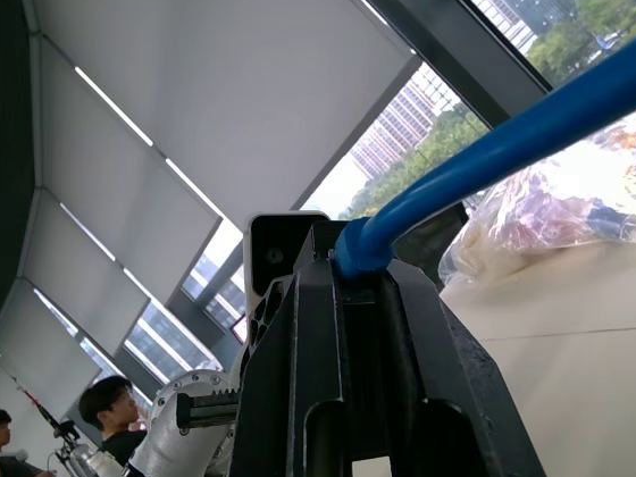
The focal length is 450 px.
Need depth of the point at column 212, row 419 from the camera. Give it in cm. A rough figure will do. Leave out the unit.
Answer:
19
Need depth of the point at column 390, row 311 from the camera. Give it in cm. A rough figure will do. Leave out the unit.
Answer:
7
Need depth of the point at column 592, row 207 from the camera. Give it in cm. A rough figure will do. Leave out the unit.
Answer:
42
